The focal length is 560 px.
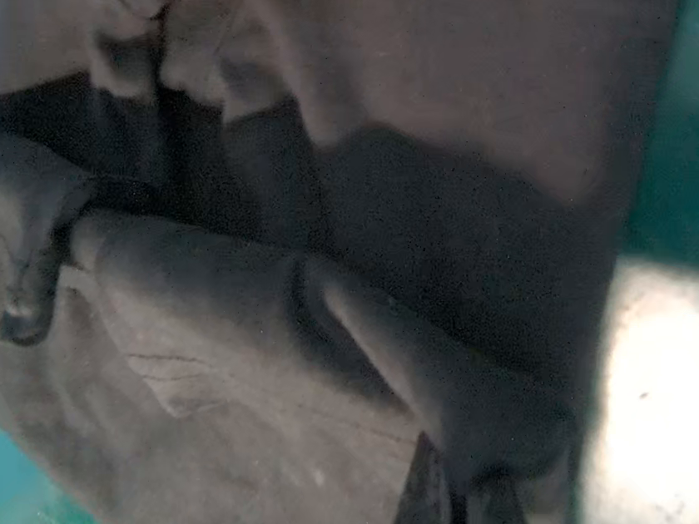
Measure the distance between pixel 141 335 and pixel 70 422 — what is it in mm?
92

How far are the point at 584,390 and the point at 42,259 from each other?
0.429 ft

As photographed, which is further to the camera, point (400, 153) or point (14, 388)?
point (14, 388)

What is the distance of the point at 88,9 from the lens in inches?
5.61

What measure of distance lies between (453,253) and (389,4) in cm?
4.9

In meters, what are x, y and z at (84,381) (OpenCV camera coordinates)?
(-0.083, 0.033, 0.210)

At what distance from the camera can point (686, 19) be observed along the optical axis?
0.079 metres

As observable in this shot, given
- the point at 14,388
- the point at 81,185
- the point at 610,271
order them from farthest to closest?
the point at 14,388
the point at 81,185
the point at 610,271

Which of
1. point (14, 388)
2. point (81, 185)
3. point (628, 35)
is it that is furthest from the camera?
point (14, 388)

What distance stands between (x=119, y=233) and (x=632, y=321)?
11.5 centimetres

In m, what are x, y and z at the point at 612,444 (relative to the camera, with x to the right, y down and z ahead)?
(0.057, 0.036, 0.122)

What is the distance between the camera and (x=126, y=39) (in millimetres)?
144

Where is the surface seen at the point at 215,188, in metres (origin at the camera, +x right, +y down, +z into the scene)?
(-0.033, -0.019, 0.150)

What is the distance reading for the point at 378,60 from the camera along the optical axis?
108 mm

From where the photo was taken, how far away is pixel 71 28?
5.96 inches

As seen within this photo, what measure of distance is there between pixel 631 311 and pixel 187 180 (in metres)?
0.114

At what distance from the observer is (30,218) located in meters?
0.151

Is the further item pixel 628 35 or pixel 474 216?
pixel 474 216

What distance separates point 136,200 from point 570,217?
0.364 ft

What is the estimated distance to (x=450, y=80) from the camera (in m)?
0.101

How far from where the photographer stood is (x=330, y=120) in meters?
0.118

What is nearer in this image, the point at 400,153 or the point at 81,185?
the point at 400,153

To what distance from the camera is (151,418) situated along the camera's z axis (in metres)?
0.195
